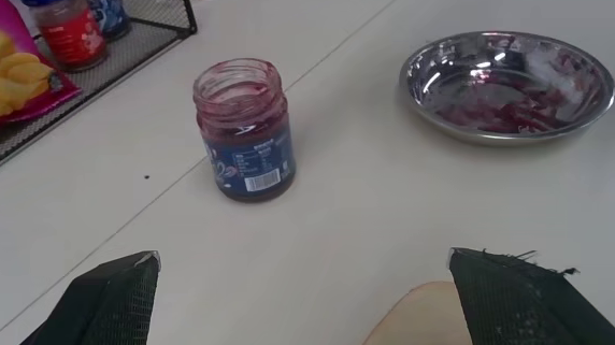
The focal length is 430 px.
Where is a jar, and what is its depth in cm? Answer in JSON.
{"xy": [243, 127], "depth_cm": 24.7}
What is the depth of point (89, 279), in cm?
7.6
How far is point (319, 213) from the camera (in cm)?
28.1
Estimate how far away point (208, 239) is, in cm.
28.1
